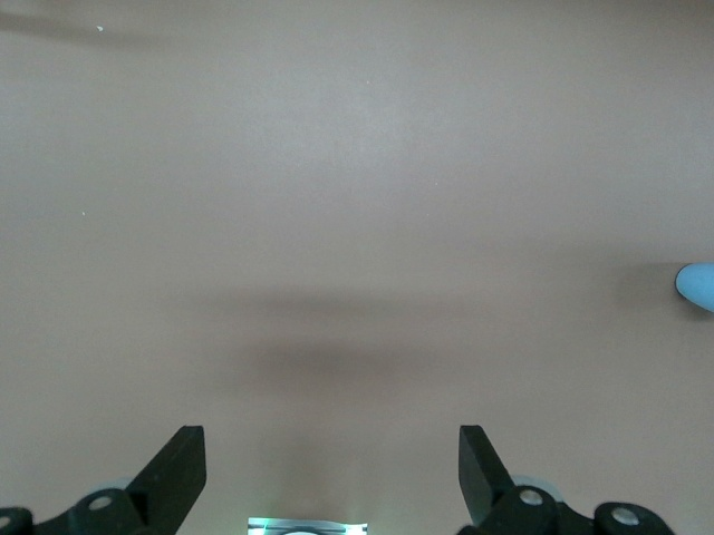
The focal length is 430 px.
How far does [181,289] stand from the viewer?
623 millimetres

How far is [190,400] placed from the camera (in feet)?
2.163

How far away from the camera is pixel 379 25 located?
55.4 centimetres

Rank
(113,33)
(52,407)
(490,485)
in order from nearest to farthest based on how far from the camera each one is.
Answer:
(490,485) → (113,33) → (52,407)

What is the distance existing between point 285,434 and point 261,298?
22.2 cm

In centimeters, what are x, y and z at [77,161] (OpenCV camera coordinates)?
(-38.4, -15.1, 58.2)

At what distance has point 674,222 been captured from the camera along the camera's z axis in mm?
620

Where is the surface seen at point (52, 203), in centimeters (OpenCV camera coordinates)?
(-42.6, -9.6, 59.3)

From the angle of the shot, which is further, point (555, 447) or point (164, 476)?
point (555, 447)

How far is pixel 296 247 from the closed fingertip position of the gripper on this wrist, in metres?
0.468

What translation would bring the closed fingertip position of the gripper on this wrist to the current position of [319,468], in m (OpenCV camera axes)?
(-0.055, 0.253, 0.526)

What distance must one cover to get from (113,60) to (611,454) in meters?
0.937

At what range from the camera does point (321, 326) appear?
64.0 cm

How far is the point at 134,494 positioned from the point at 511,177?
0.588 metres

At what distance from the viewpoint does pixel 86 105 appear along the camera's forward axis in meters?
0.567

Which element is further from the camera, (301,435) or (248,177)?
(301,435)

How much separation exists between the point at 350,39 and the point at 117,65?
0.305 meters

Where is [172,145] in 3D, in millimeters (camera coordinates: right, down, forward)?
(-254, -172, 581)

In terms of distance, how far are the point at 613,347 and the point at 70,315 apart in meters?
0.813

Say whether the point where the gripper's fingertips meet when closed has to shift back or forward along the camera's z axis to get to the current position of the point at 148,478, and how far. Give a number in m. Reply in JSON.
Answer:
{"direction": "back", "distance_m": 0.049}

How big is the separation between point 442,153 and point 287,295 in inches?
11.70

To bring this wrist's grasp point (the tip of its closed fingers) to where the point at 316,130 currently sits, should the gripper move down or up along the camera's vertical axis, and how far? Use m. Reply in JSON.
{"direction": "up", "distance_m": 0.253}

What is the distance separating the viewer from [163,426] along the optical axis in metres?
0.667

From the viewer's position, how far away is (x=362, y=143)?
0.588 m

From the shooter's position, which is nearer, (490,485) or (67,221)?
(490,485)

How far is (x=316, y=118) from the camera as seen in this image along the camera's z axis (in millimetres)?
579

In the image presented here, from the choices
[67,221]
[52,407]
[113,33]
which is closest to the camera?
[113,33]
